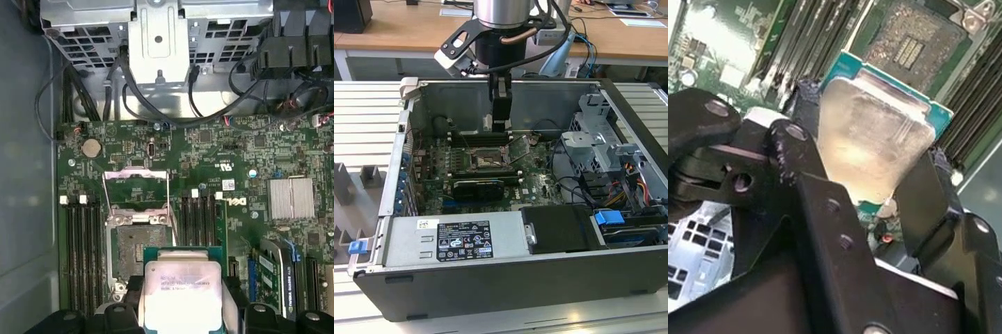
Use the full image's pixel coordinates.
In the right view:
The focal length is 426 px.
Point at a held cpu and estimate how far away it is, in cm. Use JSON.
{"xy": [873, 128], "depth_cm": 14.3}
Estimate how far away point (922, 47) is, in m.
0.267
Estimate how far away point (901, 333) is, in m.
0.067
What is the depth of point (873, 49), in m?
0.269
